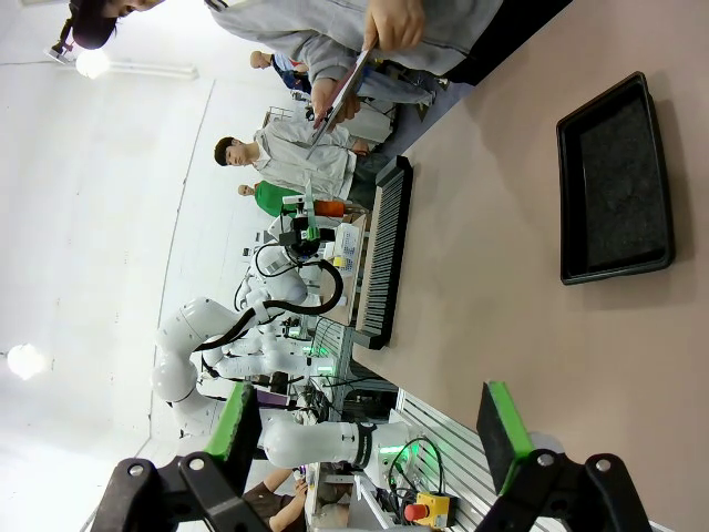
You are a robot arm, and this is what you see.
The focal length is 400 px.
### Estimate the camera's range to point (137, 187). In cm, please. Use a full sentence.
Point (137, 187) has a depth from the camera of 497.2 centimeters.

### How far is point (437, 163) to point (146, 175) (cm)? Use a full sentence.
The actual distance between point (437, 163) and point (146, 175) is close to 541.4 centimeters.

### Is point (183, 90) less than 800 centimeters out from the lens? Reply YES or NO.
YES.

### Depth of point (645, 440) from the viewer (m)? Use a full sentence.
From the lens, point (645, 440) is about 0.250 meters away.

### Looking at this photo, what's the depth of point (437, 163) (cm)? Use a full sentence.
The camera sees point (437, 163) at a depth of 82.1 centimeters.

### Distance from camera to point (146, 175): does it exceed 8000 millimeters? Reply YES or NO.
NO.

